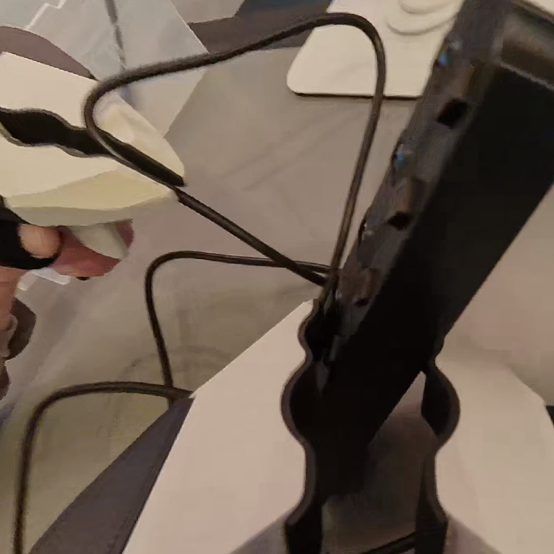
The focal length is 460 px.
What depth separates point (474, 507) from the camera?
0.203ft

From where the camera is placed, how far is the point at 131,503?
73 mm

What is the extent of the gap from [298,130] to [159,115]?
0.680ft

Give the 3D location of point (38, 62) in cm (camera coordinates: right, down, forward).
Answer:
(-8.9, -8.0, 22.2)

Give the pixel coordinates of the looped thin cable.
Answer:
(362, 139)

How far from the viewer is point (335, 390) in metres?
0.12

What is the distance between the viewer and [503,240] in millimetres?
86

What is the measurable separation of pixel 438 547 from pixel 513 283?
13.5 cm

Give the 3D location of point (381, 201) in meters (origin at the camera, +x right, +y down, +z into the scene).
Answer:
(0.025, -0.016, 0.105)

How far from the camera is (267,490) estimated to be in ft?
0.23

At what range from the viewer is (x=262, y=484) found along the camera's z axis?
73 mm

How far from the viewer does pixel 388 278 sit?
0.315 feet

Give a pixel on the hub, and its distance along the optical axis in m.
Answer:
[501,175], 0.079 m

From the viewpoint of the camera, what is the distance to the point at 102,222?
0.686ft
